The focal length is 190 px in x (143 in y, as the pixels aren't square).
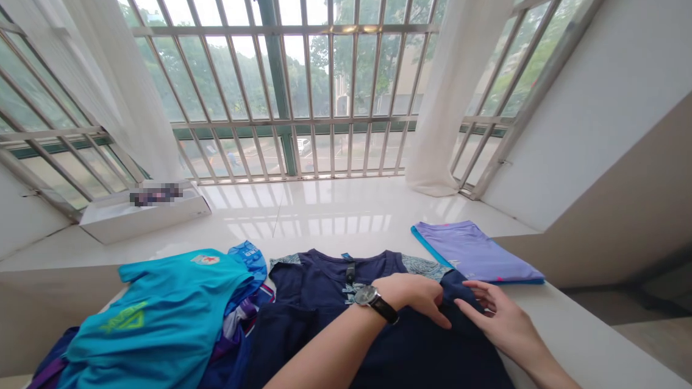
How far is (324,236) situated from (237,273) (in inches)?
48.45

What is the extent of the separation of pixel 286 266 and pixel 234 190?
990 mm

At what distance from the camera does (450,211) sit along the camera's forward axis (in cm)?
111.8

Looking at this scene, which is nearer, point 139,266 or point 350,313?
point 350,313

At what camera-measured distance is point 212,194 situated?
1.15 meters

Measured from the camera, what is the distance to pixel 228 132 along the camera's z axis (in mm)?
911

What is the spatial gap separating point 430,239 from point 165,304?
0.57m

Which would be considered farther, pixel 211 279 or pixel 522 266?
pixel 522 266

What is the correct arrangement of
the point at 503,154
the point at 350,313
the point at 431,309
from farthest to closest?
the point at 503,154 > the point at 431,309 > the point at 350,313

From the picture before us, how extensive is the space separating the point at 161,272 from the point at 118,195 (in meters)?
0.93

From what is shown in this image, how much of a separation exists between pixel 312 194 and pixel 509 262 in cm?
101.2

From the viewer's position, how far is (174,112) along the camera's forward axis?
0.80m

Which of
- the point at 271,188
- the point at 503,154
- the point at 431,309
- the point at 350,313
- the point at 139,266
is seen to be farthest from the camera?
the point at 271,188

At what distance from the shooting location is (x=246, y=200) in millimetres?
1245

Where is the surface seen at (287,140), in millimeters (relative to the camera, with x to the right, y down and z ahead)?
(-330, -394, 1025)

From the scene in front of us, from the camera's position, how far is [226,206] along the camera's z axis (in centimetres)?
127.6

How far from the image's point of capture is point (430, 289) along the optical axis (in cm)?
31.0

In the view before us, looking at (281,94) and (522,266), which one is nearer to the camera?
(522,266)

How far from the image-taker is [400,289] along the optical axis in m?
0.28

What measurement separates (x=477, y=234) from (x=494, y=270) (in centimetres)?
14.7

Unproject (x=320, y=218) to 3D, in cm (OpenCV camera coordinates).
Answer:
(-20.6, 24.5, 143.7)

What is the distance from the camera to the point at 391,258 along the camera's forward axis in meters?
0.47

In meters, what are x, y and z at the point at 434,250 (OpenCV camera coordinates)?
(0.220, 0.188, 0.502)
